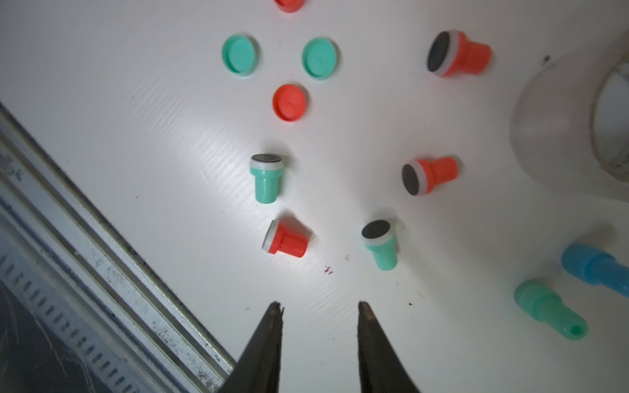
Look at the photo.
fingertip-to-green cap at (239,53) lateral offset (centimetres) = 6.6 left
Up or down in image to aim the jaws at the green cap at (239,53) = up
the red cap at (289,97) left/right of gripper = left
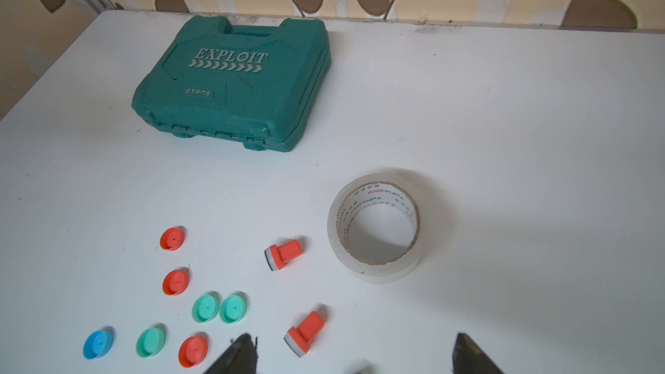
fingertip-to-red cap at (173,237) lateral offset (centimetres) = 22.9 left
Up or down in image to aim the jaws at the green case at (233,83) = up
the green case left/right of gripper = left
